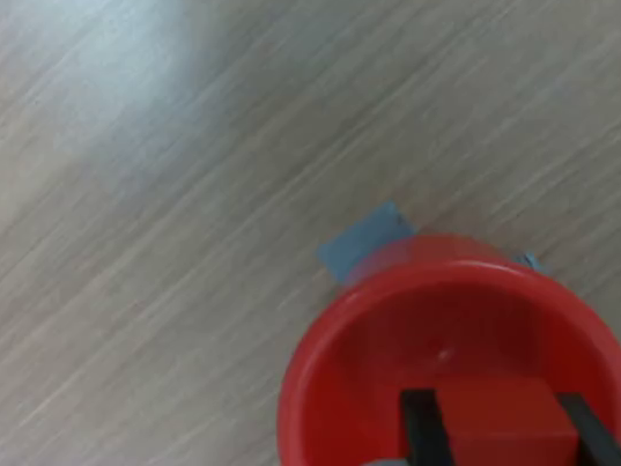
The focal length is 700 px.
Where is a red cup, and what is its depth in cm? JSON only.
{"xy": [440, 310], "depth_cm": 25.3}
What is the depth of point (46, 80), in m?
0.25
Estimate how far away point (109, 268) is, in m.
0.26
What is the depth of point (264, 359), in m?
0.26
